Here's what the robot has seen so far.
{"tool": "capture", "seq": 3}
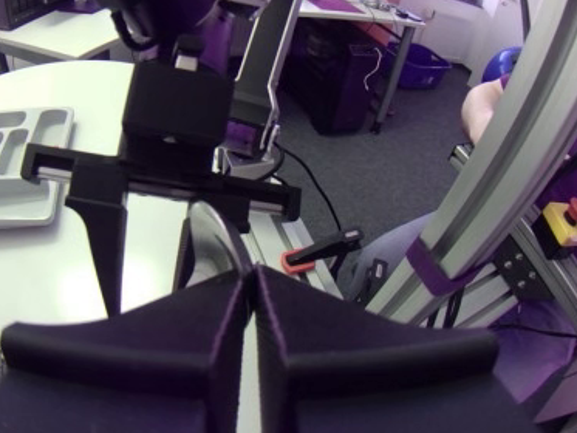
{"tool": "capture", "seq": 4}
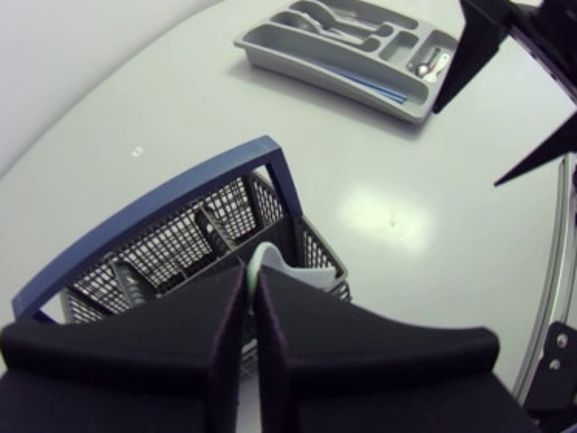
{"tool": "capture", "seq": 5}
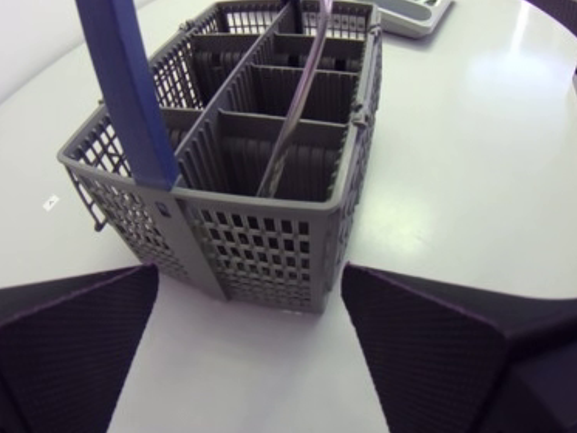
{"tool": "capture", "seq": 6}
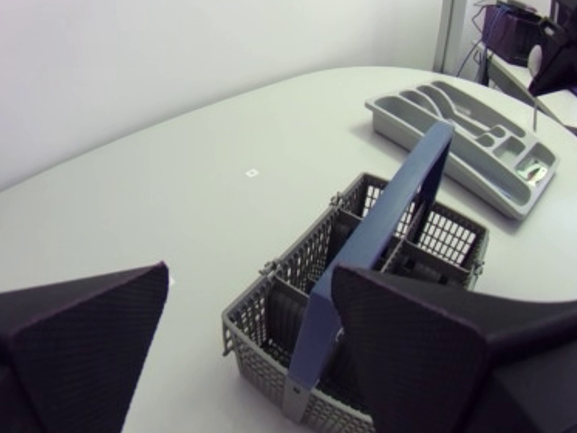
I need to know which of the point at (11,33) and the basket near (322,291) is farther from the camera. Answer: the point at (11,33)
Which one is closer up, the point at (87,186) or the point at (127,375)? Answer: the point at (127,375)
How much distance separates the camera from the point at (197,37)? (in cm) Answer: approx. 63.5 centimetres
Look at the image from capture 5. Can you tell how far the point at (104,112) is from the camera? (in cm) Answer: approx. 18.1 centimetres
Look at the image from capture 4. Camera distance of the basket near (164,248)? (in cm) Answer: approx. 33.5 centimetres
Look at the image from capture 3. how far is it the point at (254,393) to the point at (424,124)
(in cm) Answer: approx. 229.6 centimetres
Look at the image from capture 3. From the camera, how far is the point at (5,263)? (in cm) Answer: approx. 36.1 centimetres
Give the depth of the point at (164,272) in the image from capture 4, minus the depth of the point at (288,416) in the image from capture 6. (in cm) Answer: 8.4 centimetres
